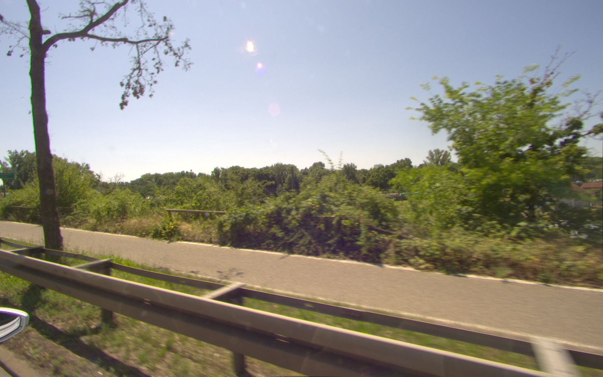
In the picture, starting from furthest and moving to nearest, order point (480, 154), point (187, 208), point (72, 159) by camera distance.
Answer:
point (72, 159)
point (187, 208)
point (480, 154)

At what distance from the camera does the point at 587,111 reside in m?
7.09

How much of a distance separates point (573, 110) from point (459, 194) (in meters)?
3.33

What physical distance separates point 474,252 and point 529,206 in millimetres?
4149

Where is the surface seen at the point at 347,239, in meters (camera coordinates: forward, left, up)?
(5.95, -0.87, -0.84)

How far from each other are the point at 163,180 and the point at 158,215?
1939 millimetres

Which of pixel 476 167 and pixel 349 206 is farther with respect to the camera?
pixel 476 167

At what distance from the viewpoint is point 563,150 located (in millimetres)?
7036

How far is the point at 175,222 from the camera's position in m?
8.66

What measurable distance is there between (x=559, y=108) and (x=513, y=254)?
145 inches

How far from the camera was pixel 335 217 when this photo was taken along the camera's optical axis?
6144 millimetres

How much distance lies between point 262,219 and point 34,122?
450 cm

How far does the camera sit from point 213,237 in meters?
7.91

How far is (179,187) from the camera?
10828mm

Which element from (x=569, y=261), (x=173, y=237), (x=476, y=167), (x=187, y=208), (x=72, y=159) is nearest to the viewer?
(x=569, y=261)

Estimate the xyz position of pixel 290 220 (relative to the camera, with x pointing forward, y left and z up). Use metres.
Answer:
(6.73, 0.25, -0.54)

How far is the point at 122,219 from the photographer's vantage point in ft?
33.6

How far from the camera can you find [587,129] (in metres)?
7.55

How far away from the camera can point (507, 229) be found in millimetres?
5654

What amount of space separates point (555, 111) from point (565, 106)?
94cm

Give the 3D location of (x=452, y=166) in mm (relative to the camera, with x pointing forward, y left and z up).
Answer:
(7132, -3481, 618)

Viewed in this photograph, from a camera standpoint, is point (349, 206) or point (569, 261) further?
point (349, 206)

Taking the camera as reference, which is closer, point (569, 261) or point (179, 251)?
point (569, 261)
